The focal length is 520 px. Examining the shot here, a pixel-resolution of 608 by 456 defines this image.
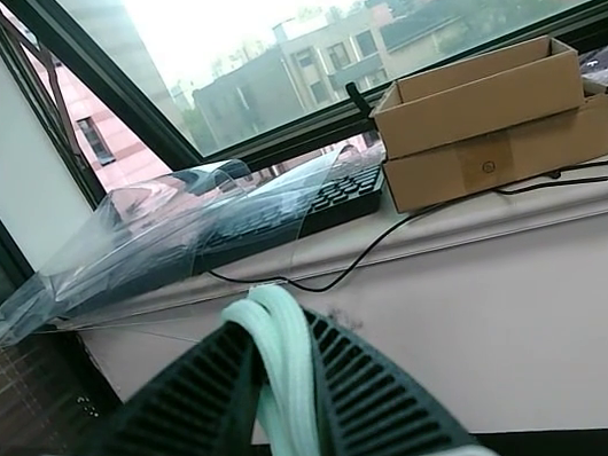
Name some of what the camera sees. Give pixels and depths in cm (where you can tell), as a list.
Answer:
- pale green strap (288, 401): 10.9 cm
- window (290, 39)
- keyboard (289, 211)

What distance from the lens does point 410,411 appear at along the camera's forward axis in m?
0.09

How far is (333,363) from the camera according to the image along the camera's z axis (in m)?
0.11

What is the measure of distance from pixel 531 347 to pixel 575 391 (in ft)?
0.20

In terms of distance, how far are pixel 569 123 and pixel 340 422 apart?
0.34m

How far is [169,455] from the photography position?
0.09 meters

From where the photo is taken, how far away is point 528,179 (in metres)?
0.40

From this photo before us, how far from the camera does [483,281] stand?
1.462ft

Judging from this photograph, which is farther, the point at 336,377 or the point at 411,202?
the point at 411,202

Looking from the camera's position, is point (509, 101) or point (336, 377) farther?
point (509, 101)

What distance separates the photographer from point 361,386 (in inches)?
3.87

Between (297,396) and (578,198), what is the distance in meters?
0.33

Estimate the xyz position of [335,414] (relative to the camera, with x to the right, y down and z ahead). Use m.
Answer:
(0.006, 0.033, 0.093)

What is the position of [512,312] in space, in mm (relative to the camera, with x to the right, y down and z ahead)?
(182, 74, 452)

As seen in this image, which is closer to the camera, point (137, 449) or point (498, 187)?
point (137, 449)

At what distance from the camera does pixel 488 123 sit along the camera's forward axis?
1.205 ft

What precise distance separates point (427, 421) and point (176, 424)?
0.04 metres

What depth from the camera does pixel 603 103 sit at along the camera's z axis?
35.4 centimetres
